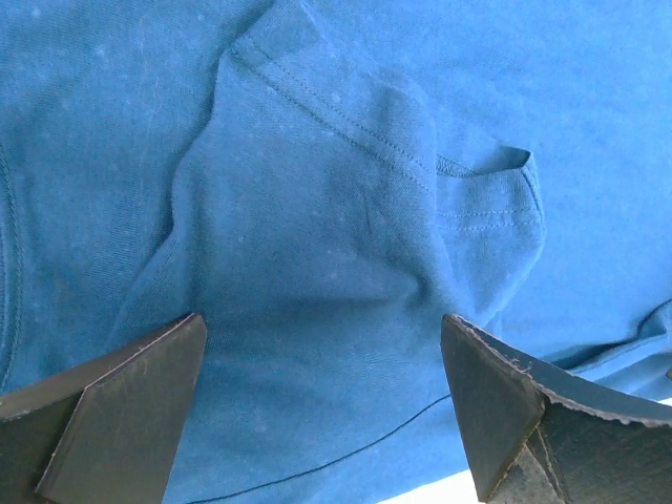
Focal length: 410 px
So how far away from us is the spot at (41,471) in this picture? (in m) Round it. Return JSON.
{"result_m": 0.07}
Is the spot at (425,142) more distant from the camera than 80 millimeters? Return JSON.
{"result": true}
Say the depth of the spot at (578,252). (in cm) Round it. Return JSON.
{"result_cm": 23}
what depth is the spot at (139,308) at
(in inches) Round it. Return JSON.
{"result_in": 5}
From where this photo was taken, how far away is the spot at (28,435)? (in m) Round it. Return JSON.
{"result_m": 0.06}
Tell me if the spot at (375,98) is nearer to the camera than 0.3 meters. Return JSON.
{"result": true}
